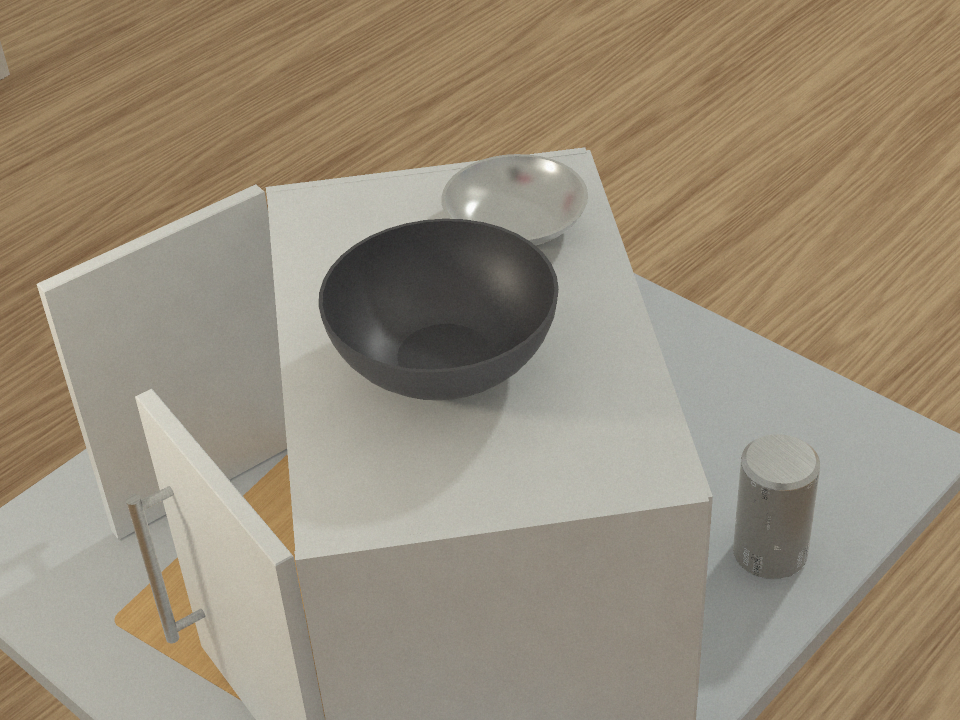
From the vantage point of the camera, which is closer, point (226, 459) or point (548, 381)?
point (548, 381)

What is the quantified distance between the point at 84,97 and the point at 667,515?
93.60 inches

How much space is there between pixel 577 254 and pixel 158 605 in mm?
435

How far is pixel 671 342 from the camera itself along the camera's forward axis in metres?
1.63

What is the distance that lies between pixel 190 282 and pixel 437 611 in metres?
0.41

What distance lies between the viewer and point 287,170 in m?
2.94

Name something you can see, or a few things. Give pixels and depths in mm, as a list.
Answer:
- can [775, 506]: 1323 mm

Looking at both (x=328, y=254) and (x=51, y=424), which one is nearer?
(x=328, y=254)

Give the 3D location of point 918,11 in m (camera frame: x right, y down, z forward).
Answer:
(0.905, -0.719, 3.254)

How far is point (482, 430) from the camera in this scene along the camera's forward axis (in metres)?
1.12

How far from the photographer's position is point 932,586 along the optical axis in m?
2.14

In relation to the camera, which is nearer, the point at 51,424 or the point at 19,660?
the point at 19,660

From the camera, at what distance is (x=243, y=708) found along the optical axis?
4.312ft

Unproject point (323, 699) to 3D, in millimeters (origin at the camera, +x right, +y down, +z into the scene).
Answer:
(-113, 245, 1138)

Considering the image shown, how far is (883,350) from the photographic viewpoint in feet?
8.17

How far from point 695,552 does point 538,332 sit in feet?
0.61

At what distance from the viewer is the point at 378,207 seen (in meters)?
1.32

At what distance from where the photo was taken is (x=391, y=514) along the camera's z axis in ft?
3.48
